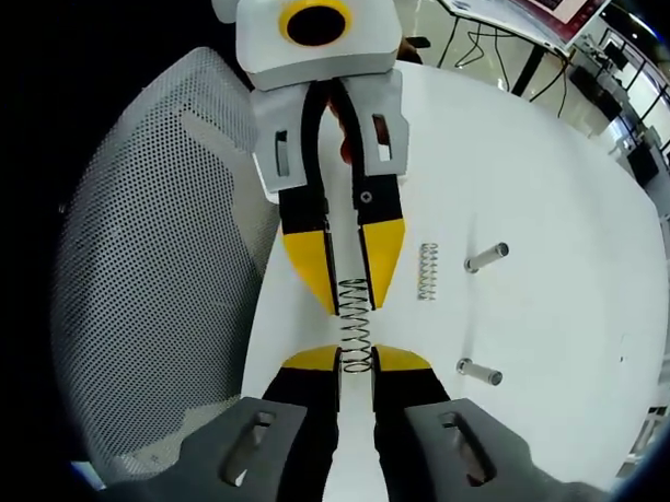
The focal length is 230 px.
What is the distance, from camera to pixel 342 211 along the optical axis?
8.92 inches

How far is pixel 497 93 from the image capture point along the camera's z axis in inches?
10.71

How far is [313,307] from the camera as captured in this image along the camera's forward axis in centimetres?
20.2

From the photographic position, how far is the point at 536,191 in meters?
0.211

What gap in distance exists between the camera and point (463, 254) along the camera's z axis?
0.657 ft

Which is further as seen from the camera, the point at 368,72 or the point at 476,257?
the point at 476,257

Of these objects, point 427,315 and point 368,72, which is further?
point 427,315

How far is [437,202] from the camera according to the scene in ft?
0.719

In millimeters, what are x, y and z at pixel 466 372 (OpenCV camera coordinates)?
(111, 105, 155)

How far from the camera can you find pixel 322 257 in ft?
0.365

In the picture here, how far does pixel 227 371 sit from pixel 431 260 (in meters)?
0.235

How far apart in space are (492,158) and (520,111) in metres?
0.189

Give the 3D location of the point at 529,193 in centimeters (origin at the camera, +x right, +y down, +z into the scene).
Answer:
(24.6, -7.4, 21.2)

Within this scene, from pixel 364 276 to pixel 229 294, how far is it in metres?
0.131

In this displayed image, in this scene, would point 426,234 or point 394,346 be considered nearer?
point 394,346

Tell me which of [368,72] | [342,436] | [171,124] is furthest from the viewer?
[342,436]

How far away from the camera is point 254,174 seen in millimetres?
218

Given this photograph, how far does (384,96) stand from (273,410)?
140mm

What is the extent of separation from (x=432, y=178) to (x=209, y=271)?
0.799 ft

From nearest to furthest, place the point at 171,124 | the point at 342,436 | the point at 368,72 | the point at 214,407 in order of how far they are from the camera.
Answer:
1. the point at 368,72
2. the point at 171,124
3. the point at 342,436
4. the point at 214,407

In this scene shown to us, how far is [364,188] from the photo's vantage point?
0.348 feet

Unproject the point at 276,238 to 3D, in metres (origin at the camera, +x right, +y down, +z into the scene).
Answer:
(-0.058, -0.012, 0.226)
